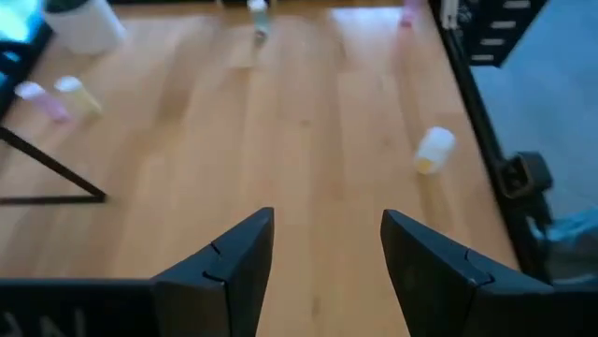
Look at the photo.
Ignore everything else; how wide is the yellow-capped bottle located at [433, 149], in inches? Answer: Maybe 1.4 in.
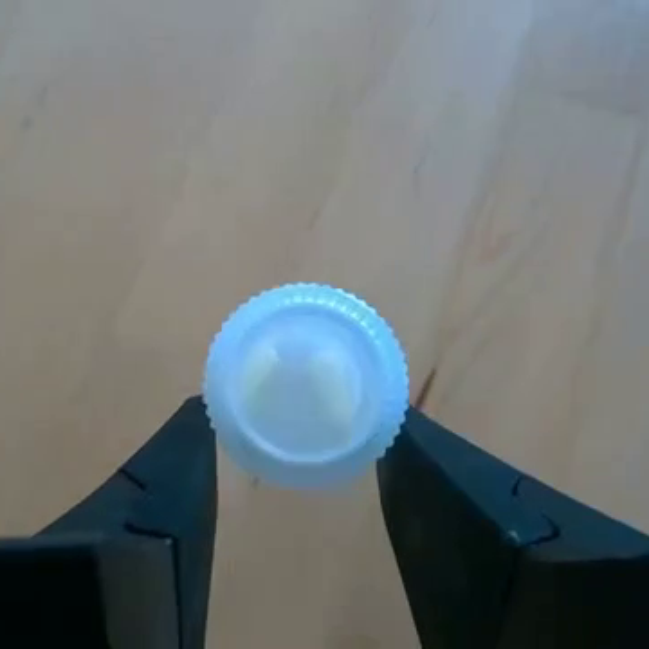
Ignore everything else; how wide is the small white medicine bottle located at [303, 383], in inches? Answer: Maybe 1.1 in.
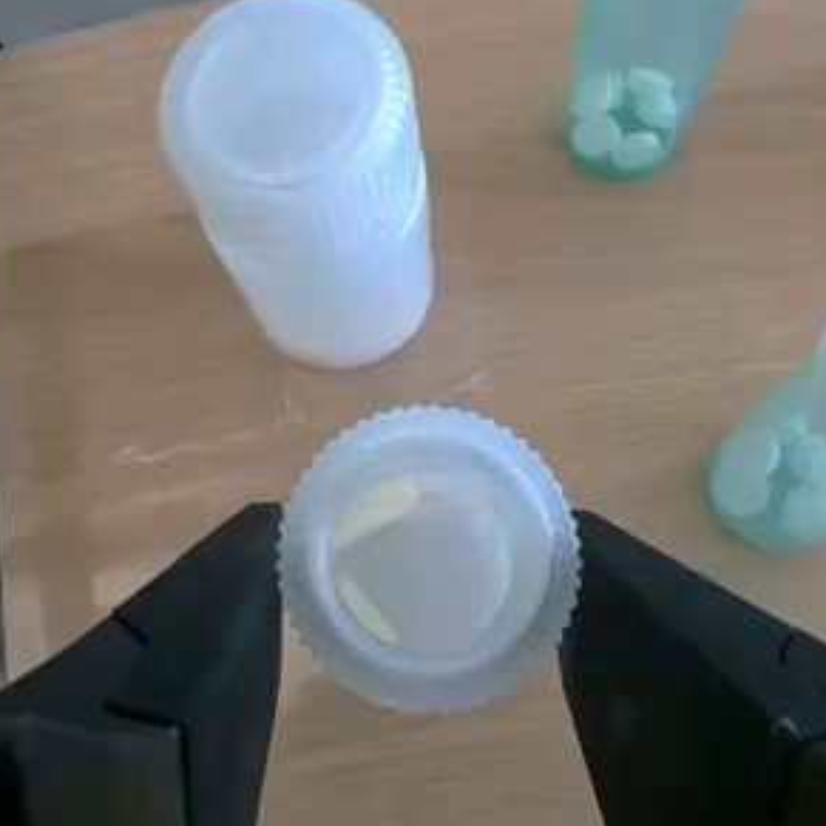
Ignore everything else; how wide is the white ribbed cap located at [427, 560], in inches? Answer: Maybe 1.2 in.
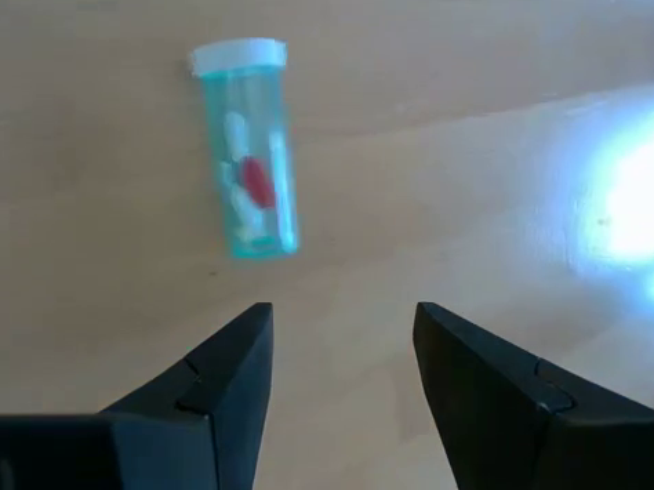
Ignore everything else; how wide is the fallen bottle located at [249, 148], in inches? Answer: Maybe 1.1 in.
